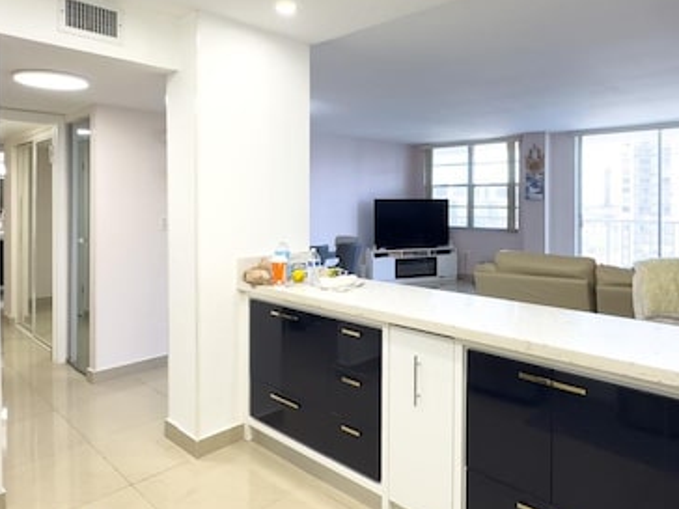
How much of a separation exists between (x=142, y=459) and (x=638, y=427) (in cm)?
234

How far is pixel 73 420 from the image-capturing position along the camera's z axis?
3175 mm

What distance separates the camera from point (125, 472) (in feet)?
8.50

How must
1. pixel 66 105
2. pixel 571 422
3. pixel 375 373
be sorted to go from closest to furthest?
1. pixel 571 422
2. pixel 375 373
3. pixel 66 105

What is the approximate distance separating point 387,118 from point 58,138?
3.83 metres

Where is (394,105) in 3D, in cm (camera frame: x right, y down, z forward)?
(63, -173, 539)

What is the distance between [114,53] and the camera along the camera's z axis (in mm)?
2356

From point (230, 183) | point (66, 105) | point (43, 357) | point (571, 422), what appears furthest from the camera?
point (43, 357)

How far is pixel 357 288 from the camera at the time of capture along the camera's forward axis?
263 cm

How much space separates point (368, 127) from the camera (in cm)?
707

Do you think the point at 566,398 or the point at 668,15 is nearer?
the point at 566,398

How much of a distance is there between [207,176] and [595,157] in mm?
6684

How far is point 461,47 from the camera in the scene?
334cm

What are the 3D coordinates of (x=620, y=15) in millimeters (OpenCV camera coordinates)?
(1653, -1412, 2684)

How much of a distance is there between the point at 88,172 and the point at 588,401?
366 cm

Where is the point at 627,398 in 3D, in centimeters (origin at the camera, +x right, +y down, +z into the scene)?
(84, 40, 144)

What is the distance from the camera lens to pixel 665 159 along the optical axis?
21.7 ft

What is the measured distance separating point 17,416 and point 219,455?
1.46 meters

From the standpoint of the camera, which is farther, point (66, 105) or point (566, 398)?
point (66, 105)

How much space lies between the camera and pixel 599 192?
23.8 ft

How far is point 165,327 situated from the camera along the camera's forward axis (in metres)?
4.16

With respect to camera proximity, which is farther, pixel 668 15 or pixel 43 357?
pixel 43 357

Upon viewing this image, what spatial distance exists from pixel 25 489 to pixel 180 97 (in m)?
2.04
